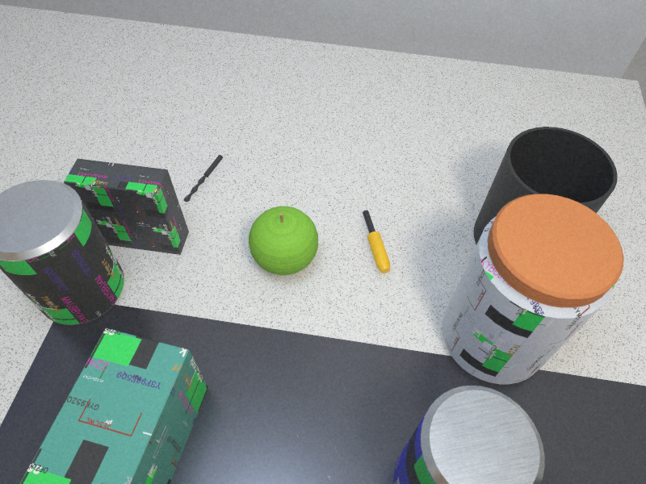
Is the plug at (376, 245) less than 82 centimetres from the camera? Yes.
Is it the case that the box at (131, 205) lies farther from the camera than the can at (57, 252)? Yes.
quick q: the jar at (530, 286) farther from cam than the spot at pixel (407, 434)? No.
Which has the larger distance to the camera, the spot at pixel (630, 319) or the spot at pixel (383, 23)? The spot at pixel (383, 23).
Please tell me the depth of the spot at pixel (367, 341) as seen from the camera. Around 43.6 centimetres.
